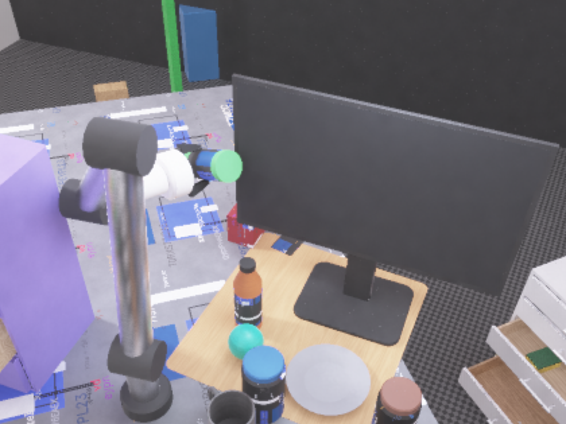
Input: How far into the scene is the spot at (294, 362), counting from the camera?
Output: 109.8 cm
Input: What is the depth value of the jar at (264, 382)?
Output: 93.4 cm
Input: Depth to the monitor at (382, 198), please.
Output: 104.3 cm
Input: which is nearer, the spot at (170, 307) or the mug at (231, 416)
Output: the mug at (231, 416)
